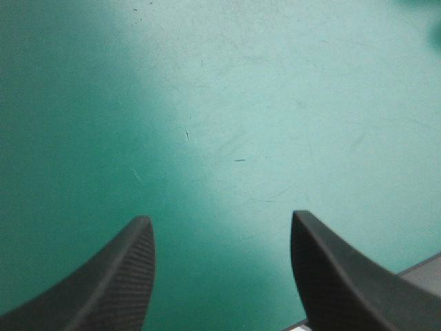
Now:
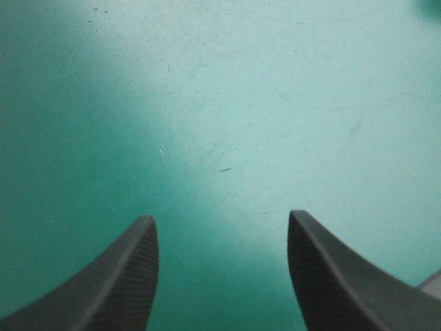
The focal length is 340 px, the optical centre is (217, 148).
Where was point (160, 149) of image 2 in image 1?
[185, 134]
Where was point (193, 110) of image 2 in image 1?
[218, 104]
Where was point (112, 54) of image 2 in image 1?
[152, 43]
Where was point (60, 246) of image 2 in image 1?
[89, 205]
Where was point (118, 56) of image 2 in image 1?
[158, 45]
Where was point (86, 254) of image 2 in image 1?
[111, 214]
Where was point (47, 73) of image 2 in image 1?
[92, 51]
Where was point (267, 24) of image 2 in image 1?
[294, 37]
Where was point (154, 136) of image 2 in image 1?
[181, 121]
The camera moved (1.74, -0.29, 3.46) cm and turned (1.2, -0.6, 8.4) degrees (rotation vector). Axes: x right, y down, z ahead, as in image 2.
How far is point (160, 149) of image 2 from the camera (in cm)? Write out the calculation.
Same point in image 1: (185, 134)
Lens distortion: small
Corrected for the turn = (185, 134) rotated by (-1.2, 0.6, -8.4) degrees = (187, 146)
Disparity in x = 187 - 160 = 27 px
Pixels from centre = 187 - 217 = -30 px
Depth = (focal length * move right - pixels from centre * move ahead) / disparity = (340 * 1.74 - (-30) * 3.46) / 27 = (591.6 - (-103.8)) / 27 = 695.4 / 27 = 25.8 cm
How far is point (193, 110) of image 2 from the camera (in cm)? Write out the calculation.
Same point in image 1: (218, 104)
Lens distortion: small
Corrected for the turn = (218, 104) rotated by (-1.2, 0.6, -8.4) degrees = (216, 111)
Disparity in x = 216 - 193 = 23 px
Pixels from centre = 216 - 217 = -1 px
Depth = (focal length * move right - pixels from centre * move ahead) / disparity = (340 * 1.74 - (-1) * 3.46) / 23 = (591.6 - (-3.46)) / 23 = 595.06 / 23 = 25.9 cm
